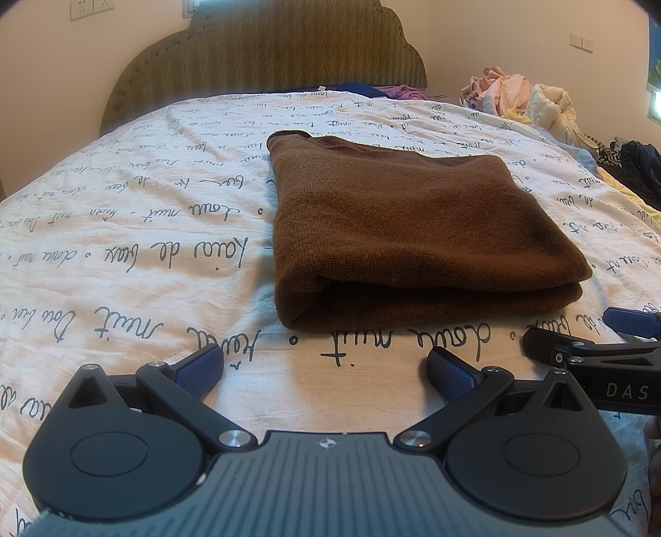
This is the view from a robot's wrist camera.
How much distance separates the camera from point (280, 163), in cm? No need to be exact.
25
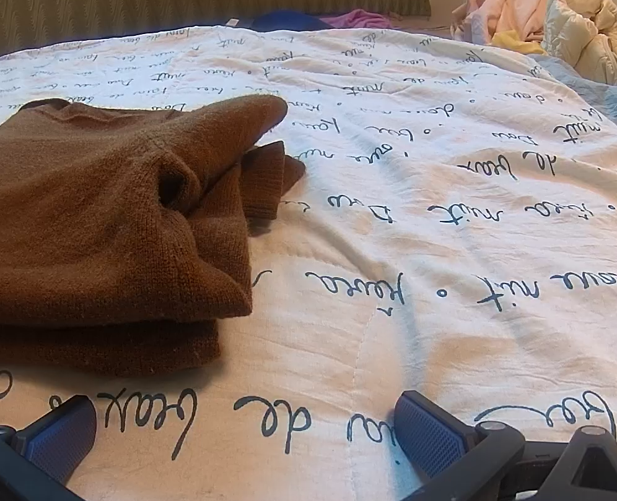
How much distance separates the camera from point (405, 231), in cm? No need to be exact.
23
